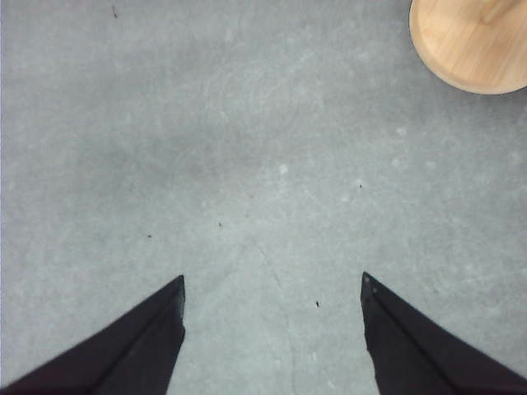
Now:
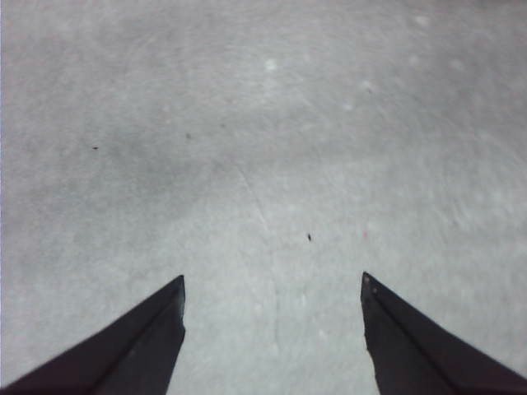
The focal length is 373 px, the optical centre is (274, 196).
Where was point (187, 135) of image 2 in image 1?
[219, 224]
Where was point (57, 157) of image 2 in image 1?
[120, 244]
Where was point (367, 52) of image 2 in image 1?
[358, 156]
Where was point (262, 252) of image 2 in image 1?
[280, 317]
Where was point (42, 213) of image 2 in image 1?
[109, 288]
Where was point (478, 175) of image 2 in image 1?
[452, 252]
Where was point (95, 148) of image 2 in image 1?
[150, 236]
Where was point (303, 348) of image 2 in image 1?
out of view
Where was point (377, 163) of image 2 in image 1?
[370, 243]
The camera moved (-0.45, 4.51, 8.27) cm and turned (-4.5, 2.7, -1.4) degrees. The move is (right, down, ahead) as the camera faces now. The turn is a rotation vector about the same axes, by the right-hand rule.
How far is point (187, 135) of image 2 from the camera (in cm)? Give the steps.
Same point in image 1: (219, 224)
Lens distortion: small
With the camera's turn undone = (219, 224) rotated by (4.5, -2.7, 1.4) degrees = (201, 193)
Disparity in y = 193 - 135 = 58 px
Pixels from centre = 193 - 196 = -3 px
Depth = (focal length × move down - pixels from centre × move ahead) / disparity = (373 × 4.51 - (-3) × 8.27) / 58 = (1682.23 - (-24.81)) / 58 = 1707.04 / 58 = 29.4 cm
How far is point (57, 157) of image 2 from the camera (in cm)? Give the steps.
Same point in image 1: (120, 244)
Lens distortion: small
With the camera's turn undone = (120, 244) rotated by (4.5, -2.7, 1.4) degrees = (99, 211)
Disparity in y = 211 - 157 = 54 px
Pixels from centre = 211 - 196 = 15 px
Depth = (focal length × move down - pixels from centre × move ahead) / disparity = (373 × 4.51 - 15 × 8.27) / 54 = (1682.23 - 124.05) / 54 = 1558.18 / 54 = 28.9 cm
